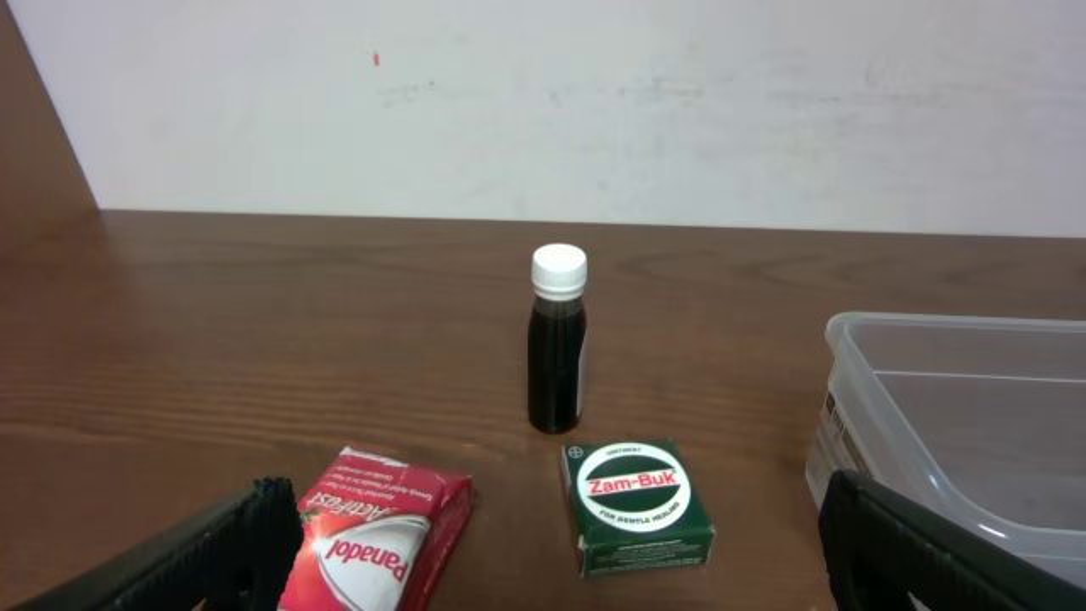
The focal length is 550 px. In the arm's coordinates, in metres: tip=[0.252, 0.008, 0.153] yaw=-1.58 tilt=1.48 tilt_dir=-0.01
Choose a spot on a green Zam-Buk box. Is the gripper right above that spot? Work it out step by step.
Green Zam-Buk box: pixel (642, 525)
Going straight down, the gripper lands: below the image
Offset right in the image: about 0.049 m
Offset up in the image: about 0.104 m
Image right, in the arm's axes = (cos(yaw), sin(yaw)) = (cos(-1.58), sin(-1.58)) = (-0.009, -1.000)
Image up, in the arm's axes = (-sin(yaw), cos(yaw)) = (1.000, -0.009)
Move = offset right * image right + offset up * image up = 0.049 * (-0.009, -1.000) + 0.104 * (1.000, -0.009) = (0.104, -0.050) m
Target = tip + move = (0.252, 0.008) + (0.104, -0.050) = (0.356, -0.042) m
Distance to move = sqrt(0.104^2 + (-0.050)^2) = 0.115 m
Lined up (within 0.02 m)? 0.115 >= 0.02, so no
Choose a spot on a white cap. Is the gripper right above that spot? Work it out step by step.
White cap: pixel (560, 262)
Going straight down, the gripper lands: below the image
Offset right in the image: about 0.008 m
Offset up in the image: about 0.197 m
Image right, in the arm's axes = (cos(yaw), sin(yaw)) = (cos(-1.58), sin(-1.58)) = (-0.009, -1.000)
Image up, in the arm's axes = (-sin(yaw), cos(yaw)) = (1.000, -0.009)
Move = offset right * image right + offset up * image up = 0.008 * (-0.009, -1.000) + 0.197 * (1.000, -0.009) = (0.197, -0.010) m
Target = tip + move = (0.252, 0.008) + (0.197, -0.010) = (0.449, -0.002) m
Distance to move = sqrt(0.197^2 + (-0.010)^2) = 0.197 m
Lined up (within 0.02 m)? 0.197 >= 0.02, so no
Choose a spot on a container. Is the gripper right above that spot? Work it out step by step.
Container: pixel (952, 416)
Going straight down, the gripper lands: below the image
Offset right in the image: about 0.227 m
Offset up in the image: about 0.163 m
Image right, in the arm's axes = (cos(yaw), sin(yaw)) = (cos(-1.58), sin(-1.58)) = (-0.009, -1.000)
Image up, in the arm's axes = (-sin(yaw), cos(yaw)) = (1.000, -0.009)
Move = offset right * image right + offset up * image up = 0.227 * (-0.009, -1.000) + 0.163 * (1.000, -0.009) = (0.161, -0.228) m
Target = tip + move = (0.252, 0.008) + (0.161, -0.228) = (0.413, -0.220) m
Distance to move = sqrt(0.161^2 + (-0.228)^2) = 0.279 m
Lined up (within 0.02 m)? 0.279 >= 0.02, so no
